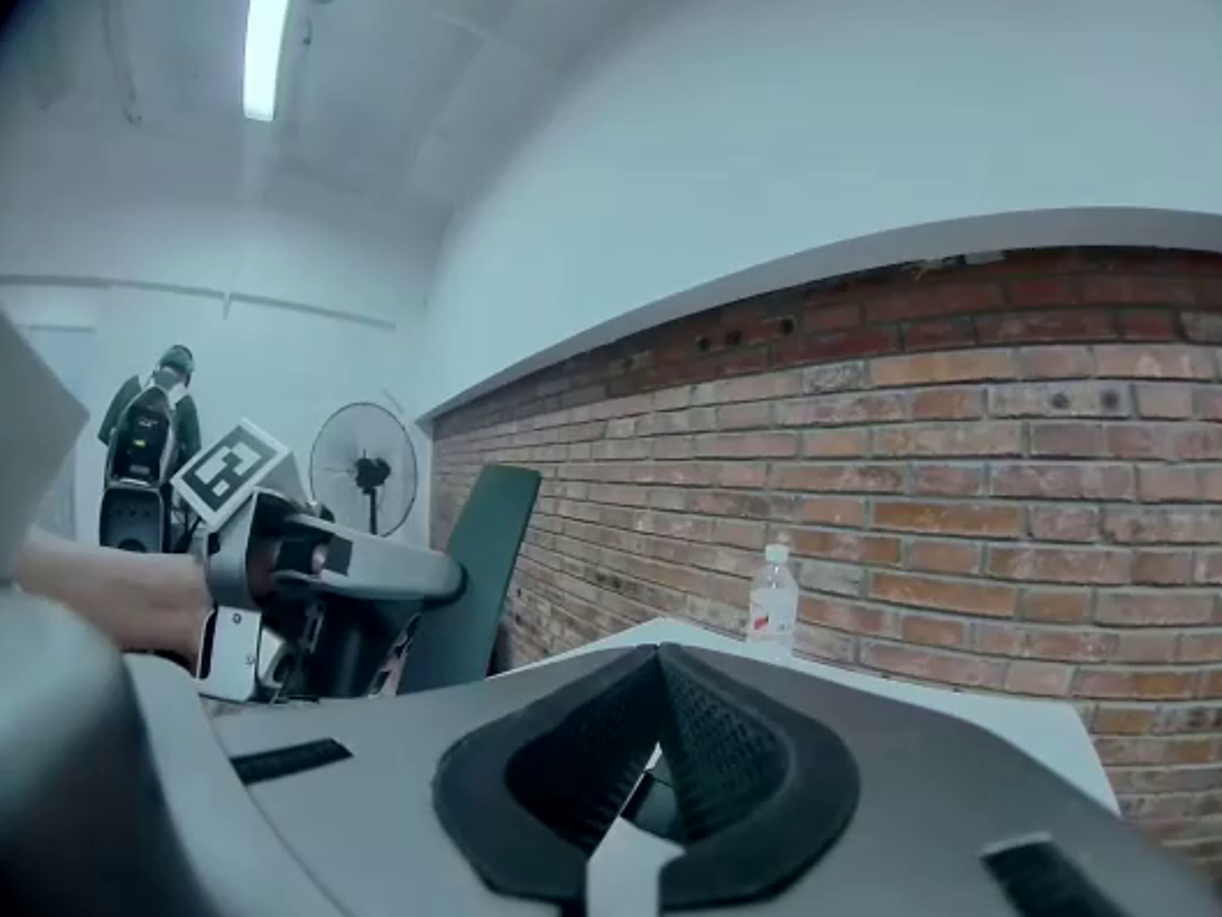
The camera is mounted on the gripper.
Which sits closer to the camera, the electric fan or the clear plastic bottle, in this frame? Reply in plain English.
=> Of the electric fan and the clear plastic bottle, the camera is closer to the clear plastic bottle.
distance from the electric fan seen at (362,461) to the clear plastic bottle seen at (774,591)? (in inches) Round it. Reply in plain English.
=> In the real scene, the electric fan seen at (362,461) and the clear plastic bottle seen at (774,591) are separated by 86 in, point to point.
